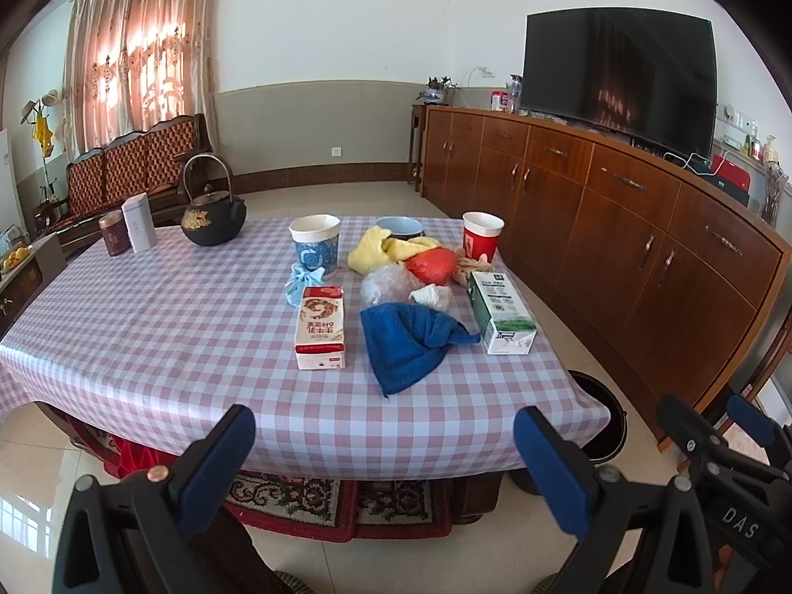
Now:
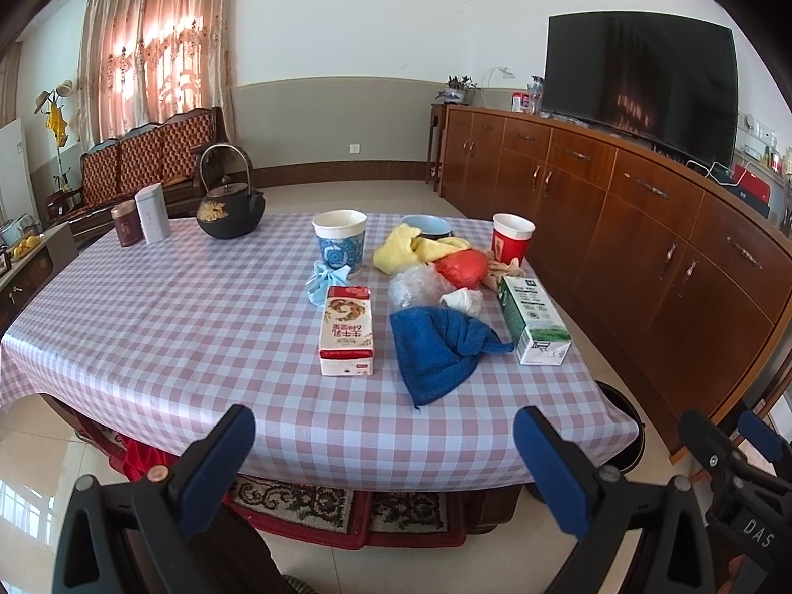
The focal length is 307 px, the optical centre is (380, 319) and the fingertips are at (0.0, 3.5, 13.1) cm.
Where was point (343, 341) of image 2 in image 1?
[316, 337]
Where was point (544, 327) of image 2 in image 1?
[509, 318]
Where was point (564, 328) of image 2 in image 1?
[530, 318]
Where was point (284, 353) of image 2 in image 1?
[264, 350]
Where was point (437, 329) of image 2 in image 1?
[404, 323]
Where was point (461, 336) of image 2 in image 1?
[427, 329]
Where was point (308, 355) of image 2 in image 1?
[286, 351]
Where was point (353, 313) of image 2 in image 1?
[326, 311]
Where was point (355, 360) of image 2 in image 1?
[328, 354]
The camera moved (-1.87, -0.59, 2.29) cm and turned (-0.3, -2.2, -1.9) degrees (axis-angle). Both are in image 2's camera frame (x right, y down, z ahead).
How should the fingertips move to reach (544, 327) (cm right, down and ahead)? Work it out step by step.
Match in image 1: (509, 318)
Lens distortion: too large to triangulate
Depth ~ 30.0 cm
Right of the camera ~ 17.8 cm
Down from the camera ~ 0.8 cm
From the fingertips = (right, down, depth) - fingertips = (17.8, 0.8, 30.0) - (0.0, 3.5, 13.1) = (17.8, -2.7, 16.9) cm
Would closing now pinch that exact spot? no
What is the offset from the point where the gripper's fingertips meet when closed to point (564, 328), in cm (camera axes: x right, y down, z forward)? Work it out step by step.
Match in image 1: (530, 318)
Lens distortion: too large to triangulate
Depth ~ 30.1 cm
Right of the camera ~ 20.6 cm
Down from the camera ~ 1.0 cm
From the fingertips = (right, down, depth) - fingertips = (20.6, 1.0, 30.1) - (0.0, 3.5, 13.1) = (20.6, -2.5, 17.0) cm
Would closing now pinch that exact spot? no
